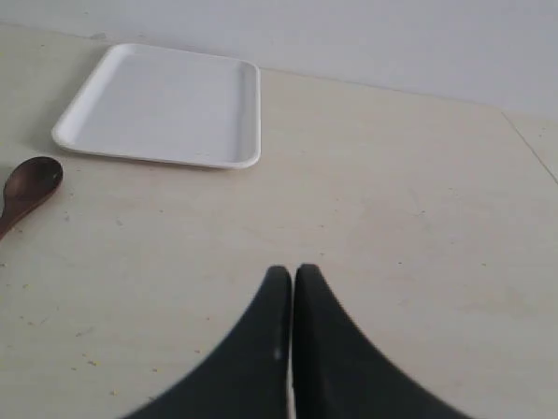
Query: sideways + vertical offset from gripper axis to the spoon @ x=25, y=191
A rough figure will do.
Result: The in-plane displacement from the gripper axis to the spoon @ x=25, y=191 amounts to 21 centimetres left and 7 centimetres down.
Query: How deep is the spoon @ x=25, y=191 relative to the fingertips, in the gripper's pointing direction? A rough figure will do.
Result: For the fingertips to be even with the spoon @ x=25, y=191, the arm must advance 24 centimetres.
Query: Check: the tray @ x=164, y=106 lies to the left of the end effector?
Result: yes
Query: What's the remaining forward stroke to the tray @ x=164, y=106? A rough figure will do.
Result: Counting only the direction the gripper points, the tray @ x=164, y=106 is ahead of the jaw tips by 42 centimetres.
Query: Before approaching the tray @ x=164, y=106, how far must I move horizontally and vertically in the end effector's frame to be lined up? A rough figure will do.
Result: The alignment correction needed for the tray @ x=164, y=106 in the gripper's own frame is 15 centimetres left and 4 centimetres down.
